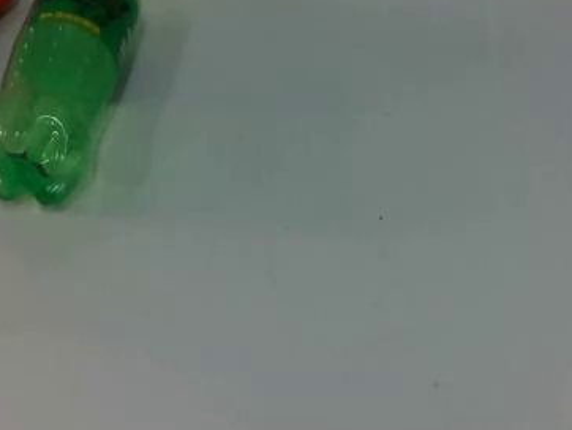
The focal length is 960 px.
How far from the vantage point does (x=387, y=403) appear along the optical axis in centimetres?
44.3

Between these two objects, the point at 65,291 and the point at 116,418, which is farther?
the point at 65,291

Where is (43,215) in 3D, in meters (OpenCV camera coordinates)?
(-0.133, 0.001, 0.534)

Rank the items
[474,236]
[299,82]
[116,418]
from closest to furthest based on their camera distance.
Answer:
[116,418] → [474,236] → [299,82]

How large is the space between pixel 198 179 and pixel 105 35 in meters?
0.101

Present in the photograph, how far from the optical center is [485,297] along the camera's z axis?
486mm

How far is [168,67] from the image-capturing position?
62.4 centimetres

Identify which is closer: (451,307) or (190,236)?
(451,307)

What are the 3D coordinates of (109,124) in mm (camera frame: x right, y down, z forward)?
(-106, -54, 586)

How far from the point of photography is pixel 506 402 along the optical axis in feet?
1.452

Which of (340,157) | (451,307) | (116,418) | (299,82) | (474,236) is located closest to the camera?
(116,418)

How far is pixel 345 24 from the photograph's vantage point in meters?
0.652

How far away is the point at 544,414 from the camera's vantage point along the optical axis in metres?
0.437

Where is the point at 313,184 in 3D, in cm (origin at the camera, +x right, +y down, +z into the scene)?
(1.6, -1.7, 54.6)

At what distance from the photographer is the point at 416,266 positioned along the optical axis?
1.647 feet

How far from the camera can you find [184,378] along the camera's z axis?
0.456 meters

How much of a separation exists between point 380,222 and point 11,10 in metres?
0.310

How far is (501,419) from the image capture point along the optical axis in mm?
436

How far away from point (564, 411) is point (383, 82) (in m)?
0.252

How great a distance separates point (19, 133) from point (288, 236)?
0.493 feet

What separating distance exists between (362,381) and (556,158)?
0.194 metres

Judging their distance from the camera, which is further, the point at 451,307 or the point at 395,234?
the point at 395,234

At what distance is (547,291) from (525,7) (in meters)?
0.250
